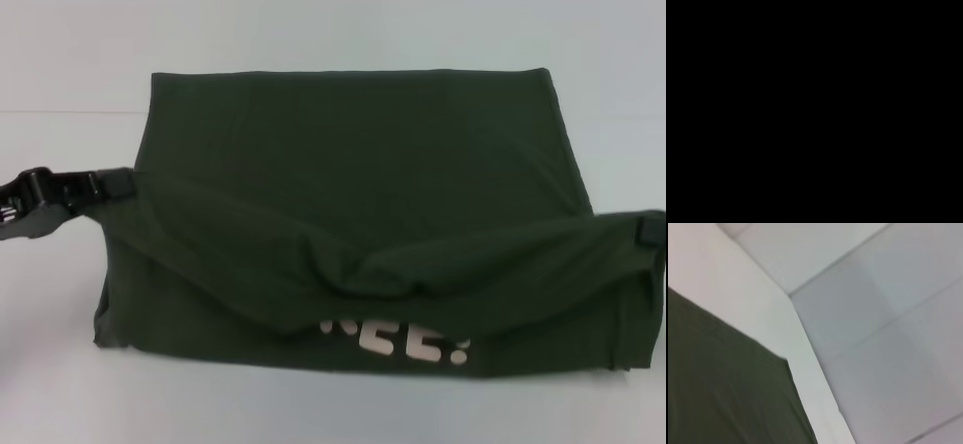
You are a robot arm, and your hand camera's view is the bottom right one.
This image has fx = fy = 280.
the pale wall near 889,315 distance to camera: 107.5 centimeters.
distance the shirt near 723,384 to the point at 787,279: 86.0 centimeters.
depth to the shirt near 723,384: 45.9 centimeters.
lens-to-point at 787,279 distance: 125.2 centimeters.
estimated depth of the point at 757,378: 57.3 centimeters.
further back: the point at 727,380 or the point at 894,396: The point at 894,396.
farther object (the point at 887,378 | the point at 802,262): The point at 802,262.
